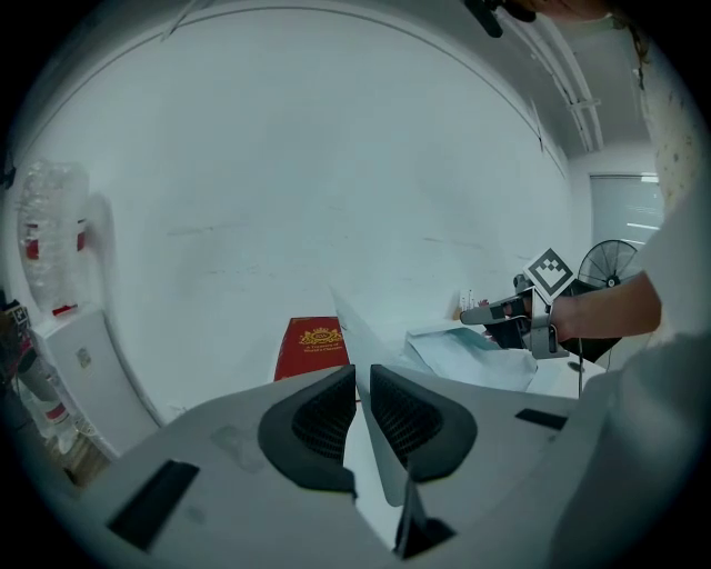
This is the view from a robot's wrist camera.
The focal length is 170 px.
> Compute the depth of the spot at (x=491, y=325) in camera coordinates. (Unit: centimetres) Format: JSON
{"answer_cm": 24.0}
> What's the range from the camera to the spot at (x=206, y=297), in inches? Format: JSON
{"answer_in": 15.1}
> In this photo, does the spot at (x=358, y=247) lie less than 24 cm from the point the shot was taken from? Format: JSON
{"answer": false}
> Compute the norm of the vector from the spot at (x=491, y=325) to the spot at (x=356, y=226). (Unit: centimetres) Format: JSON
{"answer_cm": 40.2}
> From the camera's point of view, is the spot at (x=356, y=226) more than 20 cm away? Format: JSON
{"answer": true}
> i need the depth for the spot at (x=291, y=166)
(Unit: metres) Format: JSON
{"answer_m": 0.377}
